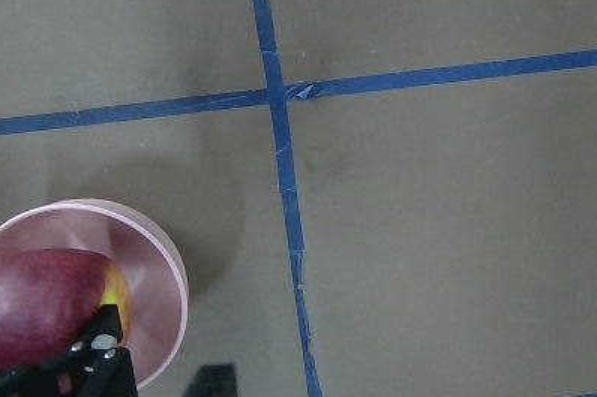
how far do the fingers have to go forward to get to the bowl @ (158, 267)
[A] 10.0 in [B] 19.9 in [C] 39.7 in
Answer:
A
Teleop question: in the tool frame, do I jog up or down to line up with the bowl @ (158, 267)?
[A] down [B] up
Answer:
A
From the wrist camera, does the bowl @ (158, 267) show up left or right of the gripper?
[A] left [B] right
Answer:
A
